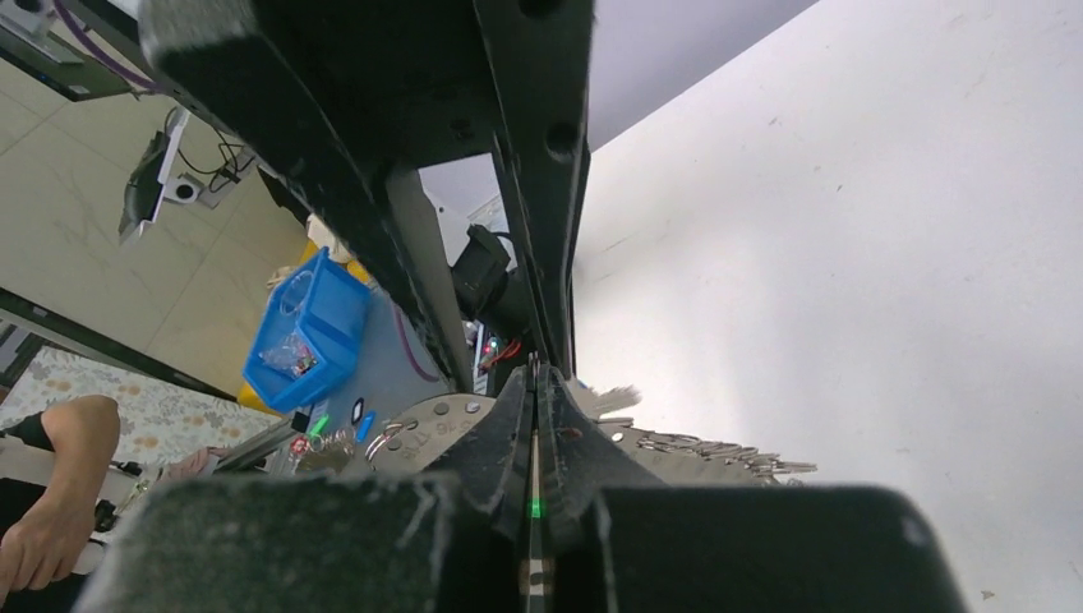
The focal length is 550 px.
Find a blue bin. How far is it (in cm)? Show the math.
Pixel: (317, 305)
Edges: (254, 390), (360, 283)
Span in pixels = √((360 − 254)² + (390 − 283)²) = 151 px
True span ≈ 24.3 cm
Distance = focal length × true span ÷ span in pixels = 550 × 24.3 ÷ 151 = 88.5 cm
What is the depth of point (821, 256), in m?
0.425
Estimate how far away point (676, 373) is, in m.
0.455
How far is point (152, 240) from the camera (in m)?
2.479
